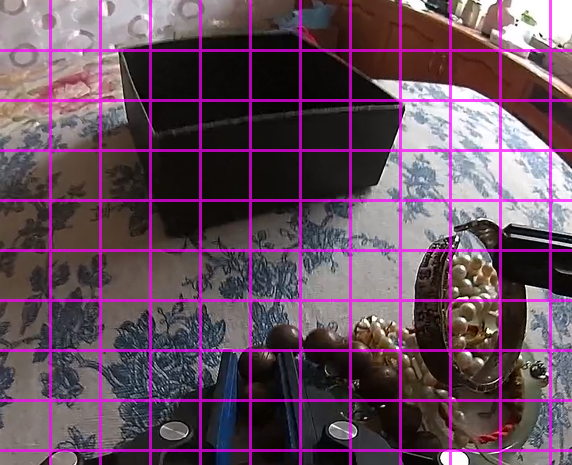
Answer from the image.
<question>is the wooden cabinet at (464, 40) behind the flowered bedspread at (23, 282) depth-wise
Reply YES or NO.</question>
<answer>YES.</answer>
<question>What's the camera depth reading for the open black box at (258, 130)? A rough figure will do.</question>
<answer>6 inches.</answer>
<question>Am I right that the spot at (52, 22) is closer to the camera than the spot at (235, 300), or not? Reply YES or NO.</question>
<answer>NO.</answer>
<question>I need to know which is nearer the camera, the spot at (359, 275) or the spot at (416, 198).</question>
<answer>The spot at (359, 275).</answer>
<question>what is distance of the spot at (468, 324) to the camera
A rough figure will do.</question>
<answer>5 inches.</answer>
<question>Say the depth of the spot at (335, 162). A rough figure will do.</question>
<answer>7 inches.</answer>
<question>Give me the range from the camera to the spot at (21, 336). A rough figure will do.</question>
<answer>5 inches.</answer>
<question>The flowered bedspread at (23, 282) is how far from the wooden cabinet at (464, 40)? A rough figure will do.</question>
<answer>60 inches.</answer>
